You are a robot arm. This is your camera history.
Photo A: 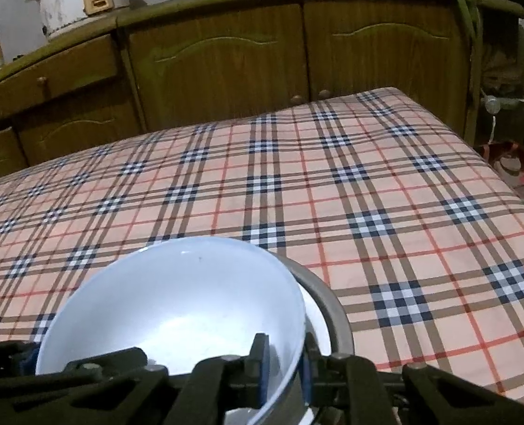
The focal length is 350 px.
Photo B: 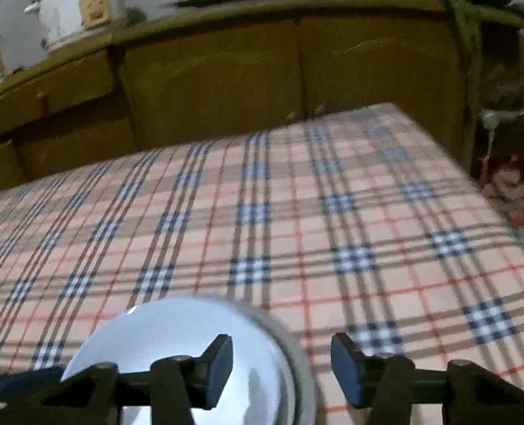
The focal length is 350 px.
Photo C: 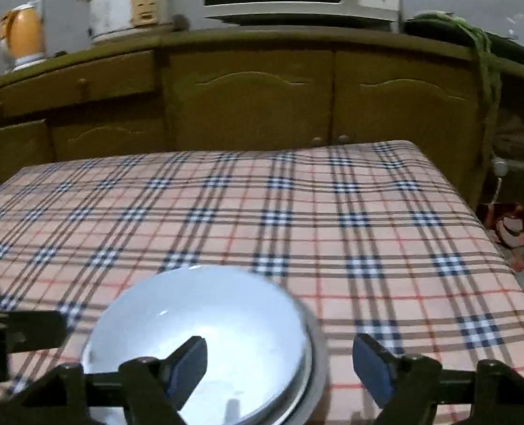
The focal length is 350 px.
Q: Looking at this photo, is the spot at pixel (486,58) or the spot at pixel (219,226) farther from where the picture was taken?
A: The farther one is the spot at pixel (486,58).
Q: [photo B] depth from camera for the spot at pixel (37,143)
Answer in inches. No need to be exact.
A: Depth: 31 inches.
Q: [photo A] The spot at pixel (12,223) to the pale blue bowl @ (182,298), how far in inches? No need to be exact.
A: I get 17 inches.
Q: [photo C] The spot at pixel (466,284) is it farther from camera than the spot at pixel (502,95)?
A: no
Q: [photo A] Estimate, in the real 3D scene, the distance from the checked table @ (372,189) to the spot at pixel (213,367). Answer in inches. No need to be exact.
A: I'd say 12 inches.
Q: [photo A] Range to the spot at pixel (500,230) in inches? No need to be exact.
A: Somewhere near 11 inches.
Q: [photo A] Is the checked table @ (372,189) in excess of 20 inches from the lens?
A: no
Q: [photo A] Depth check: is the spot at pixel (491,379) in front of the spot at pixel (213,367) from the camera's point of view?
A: no
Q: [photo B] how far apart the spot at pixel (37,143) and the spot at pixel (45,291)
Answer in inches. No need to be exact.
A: About 24 inches apart.
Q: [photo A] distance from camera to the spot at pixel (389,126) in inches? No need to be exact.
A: It's about 19 inches away.
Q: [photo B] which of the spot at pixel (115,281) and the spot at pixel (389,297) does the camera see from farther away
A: The spot at pixel (115,281) is further away.
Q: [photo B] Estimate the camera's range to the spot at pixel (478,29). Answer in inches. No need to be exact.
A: The spot at pixel (478,29) sits about 23 inches away.
